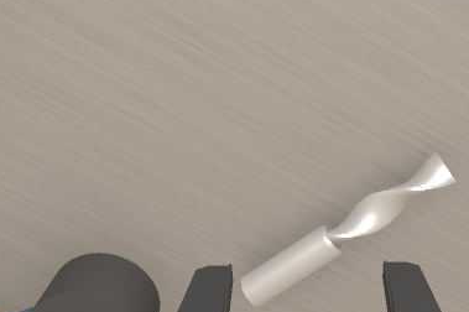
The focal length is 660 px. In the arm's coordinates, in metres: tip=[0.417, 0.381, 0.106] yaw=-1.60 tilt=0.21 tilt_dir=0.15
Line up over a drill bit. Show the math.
Drill bit: at (331, 239)
Spot straight below the gripper: (314, 139)
Error right in the image ≈ 0.005 m
Error up in the image ≈ -0.033 m
Image right, in the arm's axes = (cos(yaw), sin(yaw)) = (cos(-1.60), sin(-1.60)) = (-0.029, -1.000)
Image up, in the arm's axes = (-sin(yaw), cos(yaw)) = (1.000, -0.029)
Move = error right × image right + error up × image up = 0.005 × (-0.029, -1.000) + (-0.033) × (1.000, -0.029) = (-0.033, -0.004) m
Target = tip + move = (0.417, 0.381) + (-0.033, -0.004) = (0.384, 0.377) m
Distance to move = √((-0.033)² + (-0.004)²) = 0.033 m
Lined up before the move (within 0.02 m)? 0.033 ≥ 0.02, so no
